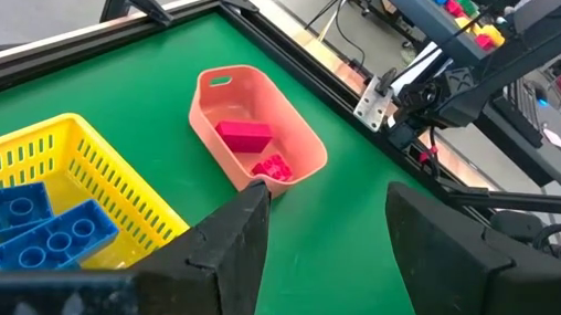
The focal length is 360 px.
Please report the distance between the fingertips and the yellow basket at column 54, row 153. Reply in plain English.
About 26.4 centimetres.
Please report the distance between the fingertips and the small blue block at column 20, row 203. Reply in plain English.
About 24.9 centimetres.
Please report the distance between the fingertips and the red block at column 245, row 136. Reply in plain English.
About 30.2 centimetres.
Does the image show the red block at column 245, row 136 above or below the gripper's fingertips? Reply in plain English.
The red block at column 245, row 136 appears above the gripper's fingertips in the image.
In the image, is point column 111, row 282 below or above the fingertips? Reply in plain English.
Point column 111, row 282 appears below the fingertips in the image.
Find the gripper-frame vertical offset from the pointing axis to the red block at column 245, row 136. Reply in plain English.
The TCP, moving up or down in the tool frame to center on the red block at column 245, row 136, needs to go 8.5 centimetres down.
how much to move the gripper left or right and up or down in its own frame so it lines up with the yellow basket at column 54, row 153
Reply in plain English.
You'd move 20.2 centimetres to the left and 5.4 centimetres down.
